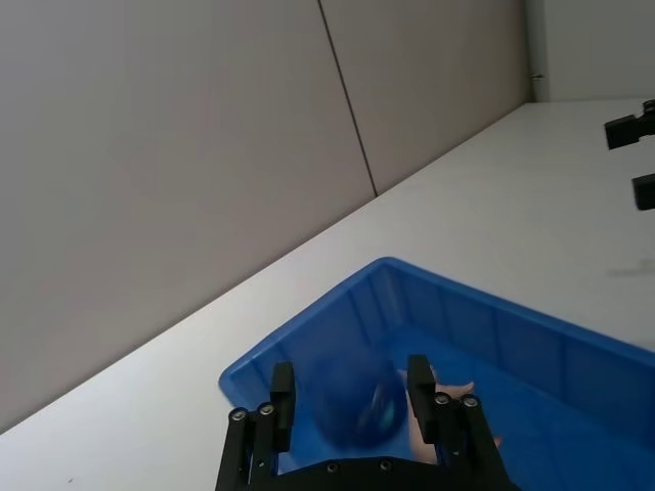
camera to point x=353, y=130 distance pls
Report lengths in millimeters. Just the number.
598
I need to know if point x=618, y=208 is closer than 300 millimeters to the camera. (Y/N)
N.
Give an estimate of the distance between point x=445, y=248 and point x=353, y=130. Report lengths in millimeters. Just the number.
238
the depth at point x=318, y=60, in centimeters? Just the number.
54
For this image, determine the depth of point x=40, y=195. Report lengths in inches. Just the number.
15
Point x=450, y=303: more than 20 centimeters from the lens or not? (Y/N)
Y.
